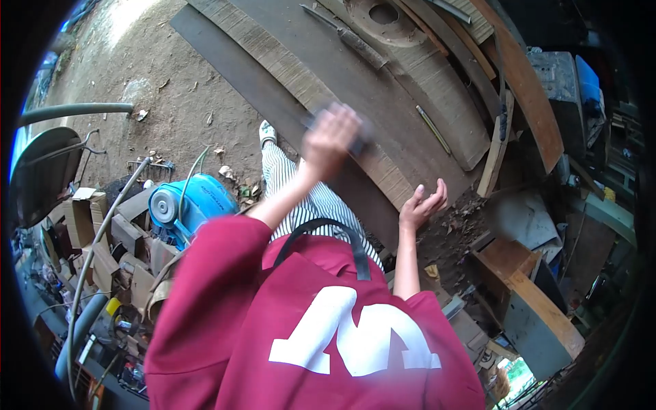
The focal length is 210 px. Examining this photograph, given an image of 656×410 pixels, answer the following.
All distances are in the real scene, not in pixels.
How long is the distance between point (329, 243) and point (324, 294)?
0.661 ft

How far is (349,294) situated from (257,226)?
0.154 metres

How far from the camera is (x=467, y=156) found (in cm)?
43.0

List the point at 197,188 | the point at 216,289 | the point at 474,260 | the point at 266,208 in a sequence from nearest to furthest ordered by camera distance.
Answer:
the point at 216,289
the point at 266,208
the point at 197,188
the point at 474,260

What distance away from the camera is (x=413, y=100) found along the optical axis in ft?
1.271

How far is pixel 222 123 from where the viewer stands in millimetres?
1025

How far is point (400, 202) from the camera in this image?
447 millimetres

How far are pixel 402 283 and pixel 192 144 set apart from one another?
128.1 centimetres

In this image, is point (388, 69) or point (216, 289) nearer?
point (216, 289)

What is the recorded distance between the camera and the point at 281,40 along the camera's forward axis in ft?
1.010

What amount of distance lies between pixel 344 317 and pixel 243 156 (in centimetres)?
112.3

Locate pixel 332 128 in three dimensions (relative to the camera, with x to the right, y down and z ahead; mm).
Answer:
(4, -131, 341)

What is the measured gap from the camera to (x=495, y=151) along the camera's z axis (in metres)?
0.412

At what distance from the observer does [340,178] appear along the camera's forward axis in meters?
0.426

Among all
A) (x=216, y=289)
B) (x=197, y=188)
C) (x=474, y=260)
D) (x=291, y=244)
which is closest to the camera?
(x=216, y=289)

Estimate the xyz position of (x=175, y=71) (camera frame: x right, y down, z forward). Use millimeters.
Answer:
(-979, -849, 852)

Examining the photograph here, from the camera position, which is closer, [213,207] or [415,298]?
[415,298]

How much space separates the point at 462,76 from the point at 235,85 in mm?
500

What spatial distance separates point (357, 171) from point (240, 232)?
0.849 feet

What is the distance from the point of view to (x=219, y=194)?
1040 millimetres

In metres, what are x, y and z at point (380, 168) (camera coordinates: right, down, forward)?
(0.102, -0.076, 0.414)

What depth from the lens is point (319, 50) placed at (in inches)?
12.96
